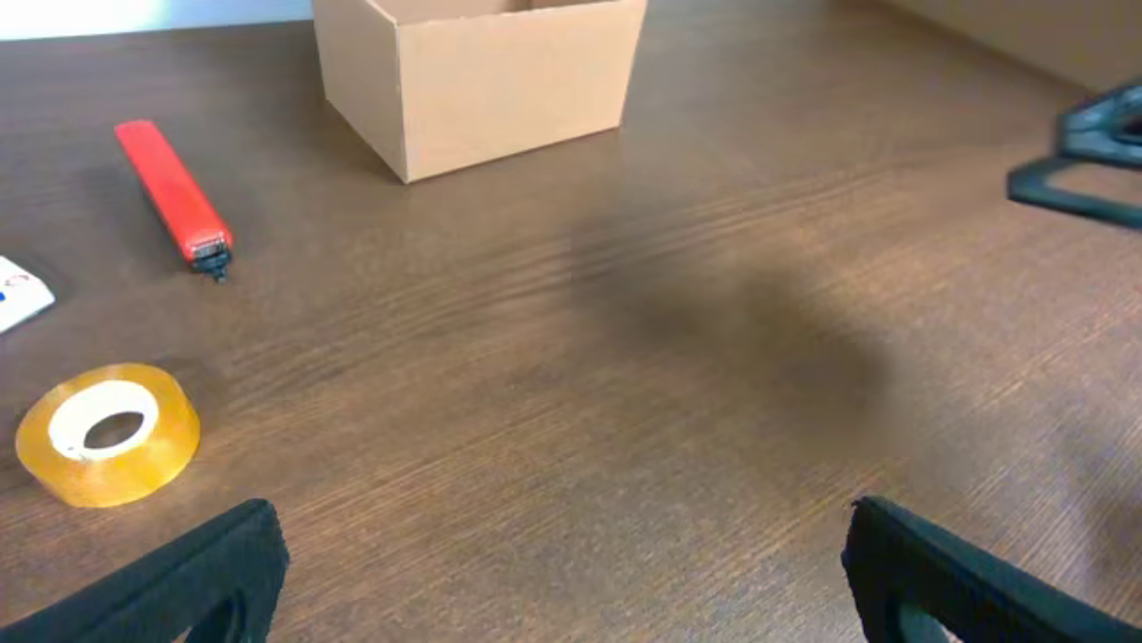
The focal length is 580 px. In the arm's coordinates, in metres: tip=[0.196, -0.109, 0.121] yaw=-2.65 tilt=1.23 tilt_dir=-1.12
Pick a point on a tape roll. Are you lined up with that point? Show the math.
Tape roll: pixel (107, 434)
Where the gripper would land if lowered straight down: below the image
Error right in the image ≈ -0.173 m
Error up in the image ≈ 0.087 m
Image right, in the arm's axes = (cos(yaw), sin(yaw)) = (cos(-2.65), sin(-2.65)) = (-0.882, -0.472)
Image up, in the arm's axes = (-sin(yaw), cos(yaw)) = (0.472, -0.882)
Move = error right × image right + error up × image up = -0.173 × (-0.882, -0.472) + 0.087 × (0.472, -0.882) = (0.194, 0.005) m
New position = tip + move = (0.196, -0.109) + (0.194, 0.005) = (0.390, -0.104) m
Length of the move = √(0.194² + 0.005²) = 0.194 m
Lined up (within 0.02 m)? 0.194 ≥ 0.02, so no
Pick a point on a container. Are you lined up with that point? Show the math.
Container: pixel (484, 83)
Where the gripper would land if lowered straight down: below the image
Error right in the image ≈ -0.048 m
Error up in the image ≈ 0.322 m
Image right, in the arm's axes = (cos(yaw), sin(yaw)) = (cos(-2.65), sin(-2.65)) = (-0.882, -0.472)
Image up, in the arm's axes = (-sin(yaw), cos(yaw)) = (0.472, -0.882)
Move = error right × image right + error up × image up = -0.048 × (-0.882, -0.472) + 0.322 × (0.472, -0.882) = (0.194, -0.261) m
New position = tip + move = (0.196, -0.109) + (0.194, -0.261) = (0.390, -0.370) m
Length of the move = √(0.194² + (-0.261)²) = 0.325 m
Lined up (within 0.02 m)? 0.325 ≥ 0.02, so no
